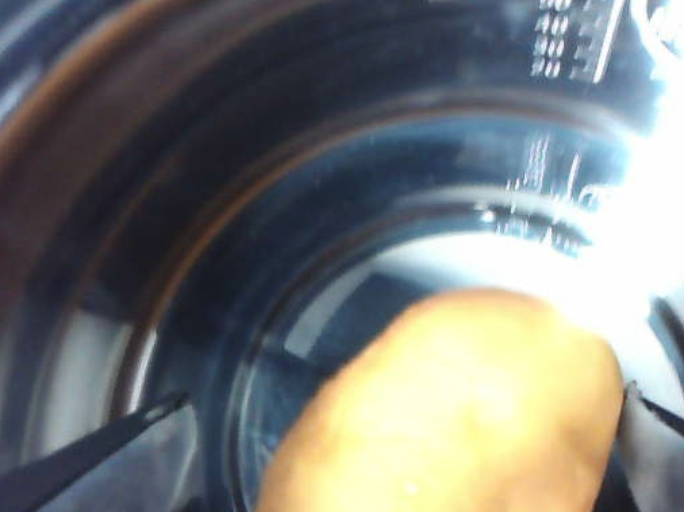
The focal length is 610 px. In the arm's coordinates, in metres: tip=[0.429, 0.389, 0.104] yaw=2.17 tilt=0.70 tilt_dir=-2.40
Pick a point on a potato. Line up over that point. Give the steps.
Potato: pixel (438, 445)
Spot straight below the gripper: (407, 406)
Offset right in the picture ≈ 0.008 m
Offset up in the picture ≈ -0.011 m
Picture right, in the arm's axes = (cos(yaw), sin(yaw)) = (cos(2.17), sin(2.17)) = (-0.564, 0.826)
Picture up, in the arm's axes = (-sin(yaw), cos(yaw)) = (-0.826, -0.564)
Move = offset right × picture right + offset up × picture up = 0.008 × (-0.564, 0.826) + (-0.011) × (-0.826, -0.564) = (0.005, 0.013) m
Target = tip + move = (0.429, 0.389) + (0.005, 0.013) = (0.434, 0.402) m
Length of the move = √(0.005² + 0.013²) = 0.014 m
Lined up before the move (within 0.02 m)? 0.014 < 0.02, so yes
